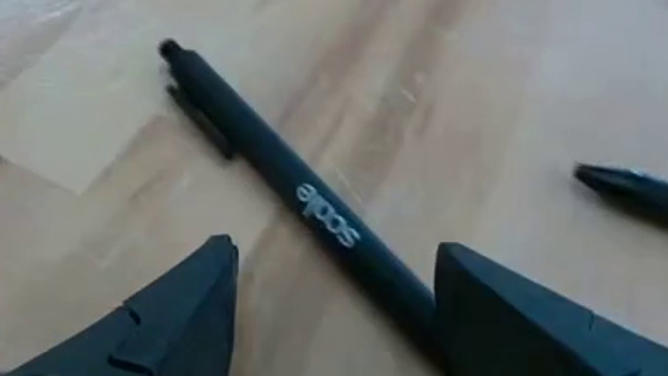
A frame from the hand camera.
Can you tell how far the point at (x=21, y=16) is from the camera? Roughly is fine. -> 0.17 m
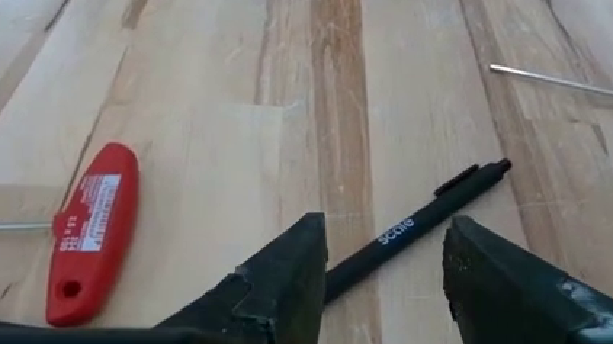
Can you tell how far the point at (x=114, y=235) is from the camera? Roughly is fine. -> 0.18 m
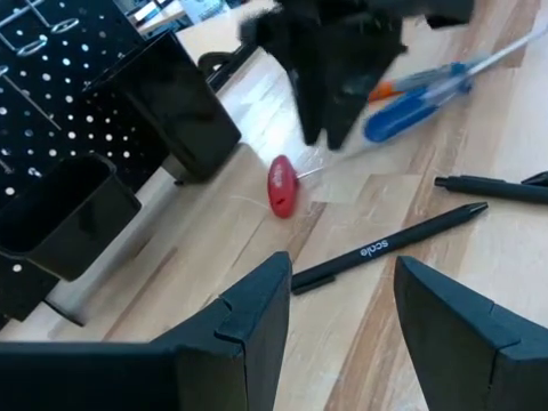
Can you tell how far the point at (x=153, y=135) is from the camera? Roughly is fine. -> 0.38 m
